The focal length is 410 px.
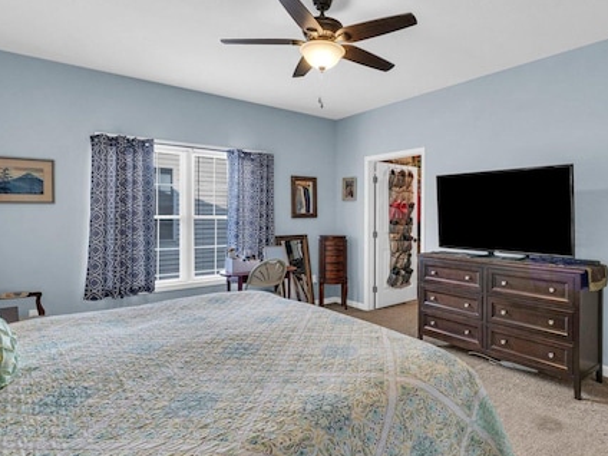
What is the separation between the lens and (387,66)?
2.81 meters

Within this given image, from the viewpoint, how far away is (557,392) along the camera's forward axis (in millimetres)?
2995

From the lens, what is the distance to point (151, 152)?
4.56 meters

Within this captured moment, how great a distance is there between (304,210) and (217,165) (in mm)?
1366

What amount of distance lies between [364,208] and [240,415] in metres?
4.51

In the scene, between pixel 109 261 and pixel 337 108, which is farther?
pixel 337 108

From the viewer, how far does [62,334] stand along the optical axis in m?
2.21

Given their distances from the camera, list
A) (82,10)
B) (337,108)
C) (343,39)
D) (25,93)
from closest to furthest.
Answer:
(343,39), (82,10), (25,93), (337,108)

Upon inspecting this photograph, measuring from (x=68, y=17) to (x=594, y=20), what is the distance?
3909 mm

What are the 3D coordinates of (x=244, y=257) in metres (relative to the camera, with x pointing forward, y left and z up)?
(5.08, 0.70, -0.35)

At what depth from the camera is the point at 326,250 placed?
5802 millimetres

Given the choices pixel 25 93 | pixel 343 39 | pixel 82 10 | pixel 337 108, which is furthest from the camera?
pixel 337 108

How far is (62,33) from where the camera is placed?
3.40m

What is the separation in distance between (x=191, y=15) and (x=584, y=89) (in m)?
3.25

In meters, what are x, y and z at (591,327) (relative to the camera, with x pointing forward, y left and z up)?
(3.08, -2.31, -0.80)

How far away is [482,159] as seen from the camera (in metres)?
4.08

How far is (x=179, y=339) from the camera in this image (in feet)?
6.80

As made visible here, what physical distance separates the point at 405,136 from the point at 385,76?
1053mm

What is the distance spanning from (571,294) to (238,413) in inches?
105

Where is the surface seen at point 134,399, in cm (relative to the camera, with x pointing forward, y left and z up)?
(148, 57, -58)

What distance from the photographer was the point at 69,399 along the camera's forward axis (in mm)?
1495

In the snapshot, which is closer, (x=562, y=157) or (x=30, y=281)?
(x=562, y=157)

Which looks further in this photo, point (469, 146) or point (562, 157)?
point (469, 146)
